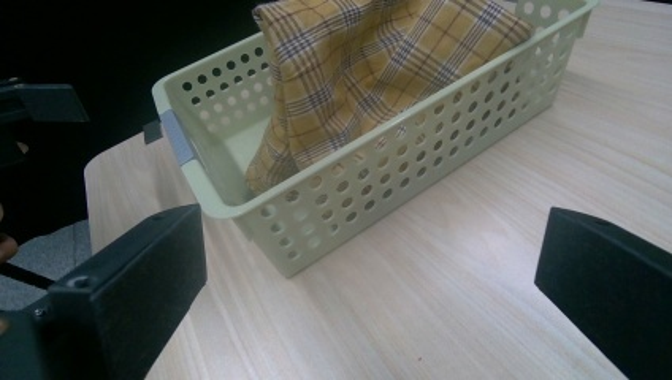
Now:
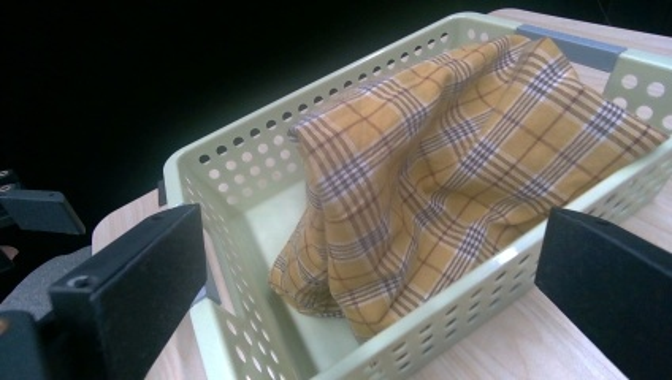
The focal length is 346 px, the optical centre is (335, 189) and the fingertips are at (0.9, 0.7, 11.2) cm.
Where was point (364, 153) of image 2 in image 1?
[310, 30]
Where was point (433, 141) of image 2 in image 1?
[371, 47]
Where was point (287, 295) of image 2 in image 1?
[260, 182]
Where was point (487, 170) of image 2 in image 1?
[410, 61]
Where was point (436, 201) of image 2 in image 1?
[375, 93]
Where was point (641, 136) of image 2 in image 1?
[513, 26]
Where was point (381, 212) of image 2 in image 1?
[325, 79]
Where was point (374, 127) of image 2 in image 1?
[318, 14]
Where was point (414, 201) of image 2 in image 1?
[357, 91]
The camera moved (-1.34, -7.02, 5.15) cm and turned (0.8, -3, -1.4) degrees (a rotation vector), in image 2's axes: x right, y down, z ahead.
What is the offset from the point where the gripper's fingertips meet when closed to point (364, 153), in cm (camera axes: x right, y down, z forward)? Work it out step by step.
In image 1: (310, 30)
Lens distortion: small
Corrected for the turn = (310, 30) rotated by (-0.8, 3, 1.4) degrees = (332, 36)
Shift in y = 36 - 153 = -117 px
Pixels from centre = 36 - 189 = -153 px
Depth = (focal length * move down - pixels from centre * move ahead) / shift = (346 * (-7.02) - (-153) * 5.15) / (-117) = (-2428.92 - (-787.95)) / (-117) = -1640.97 / (-117) = 14.0 cm
Right of the camera = (x - centre x) * depth / focal length = (364 - 335) * 14.0 / 346 = 1.2 cm
Down from the camera = (y - centre y) * depth / focal length = (153 - 189) * 14.0 / 346 = -1.5 cm
From the fingertips = (right, down, depth) - fingertips = (1.2, -1.5, 14.0) - (0.9, 0.7, 11.2) = (0.3, -2.2, 2.8) cm
Would closing now pinch that exact spot? no
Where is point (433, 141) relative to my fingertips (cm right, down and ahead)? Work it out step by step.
In image 1: (371, 47)
Lens distortion: small
Corrected for the turn = (371, 47) rotated by (-0.8, 3, 1.4) degrees = (393, 53)
Shift in y = 53 - 141 = -88 px
Pixels from centre = 53 - 189 = -136 px
Depth = (focal length * move down - pixels from centre * move ahead) / shift = (346 * (-7.02) - (-136) * 5.15) / (-88) = (-2428.92 - (-700.4)) / (-88) = -1728.52 / (-88) = 19.6 cm
Right of the camera = (x - centre x) * depth / focal length = (433 - 335) * 19.6 / 346 = 5.6 cm
Down from the camera = (y - centre y) * depth / focal length = (141 - 189) * 19.6 / 346 = -2.7 cm
From the fingertips = (right, down, depth) - fingertips = (5.6, -2.7, 19.6) - (0.9, 0.7, 11.2) = (4.7, -3.4, 8.4) cm
Would closing now pinch that exact spot? no
